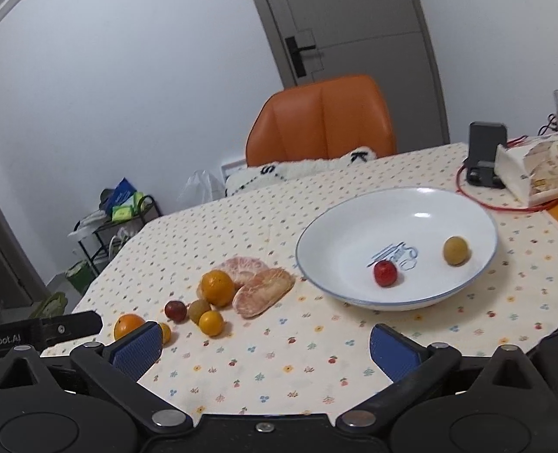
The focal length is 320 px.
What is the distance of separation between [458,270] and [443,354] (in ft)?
0.73

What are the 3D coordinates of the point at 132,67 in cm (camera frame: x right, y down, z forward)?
(-85.5, -96.5, 162.3)

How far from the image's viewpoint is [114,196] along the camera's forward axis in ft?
6.11

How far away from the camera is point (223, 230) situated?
0.52 metres

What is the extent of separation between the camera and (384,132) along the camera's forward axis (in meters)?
0.73

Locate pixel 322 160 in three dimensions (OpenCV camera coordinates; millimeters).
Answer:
(119, -180, 864)

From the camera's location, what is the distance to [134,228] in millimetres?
1892

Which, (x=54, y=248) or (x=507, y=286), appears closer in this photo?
(x=507, y=286)

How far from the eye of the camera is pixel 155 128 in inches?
71.02

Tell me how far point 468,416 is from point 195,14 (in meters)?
1.94

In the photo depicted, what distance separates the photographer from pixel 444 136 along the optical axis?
1685 mm

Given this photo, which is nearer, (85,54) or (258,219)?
(258,219)

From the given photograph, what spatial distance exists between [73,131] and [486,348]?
7.721ft

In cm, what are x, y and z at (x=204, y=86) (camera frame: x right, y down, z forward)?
(-40.8, -79.8, 167.7)

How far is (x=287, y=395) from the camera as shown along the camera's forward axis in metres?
0.22

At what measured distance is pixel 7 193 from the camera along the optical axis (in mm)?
2003

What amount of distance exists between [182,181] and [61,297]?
1.45 m

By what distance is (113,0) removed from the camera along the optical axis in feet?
4.62

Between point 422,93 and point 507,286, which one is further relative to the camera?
point 422,93

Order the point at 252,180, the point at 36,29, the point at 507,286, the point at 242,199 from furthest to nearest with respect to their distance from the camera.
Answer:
the point at 36,29 → the point at 252,180 → the point at 242,199 → the point at 507,286

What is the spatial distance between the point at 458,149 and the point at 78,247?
2.31 meters

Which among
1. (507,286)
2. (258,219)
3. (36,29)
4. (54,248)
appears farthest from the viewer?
(54,248)

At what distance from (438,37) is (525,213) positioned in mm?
1503
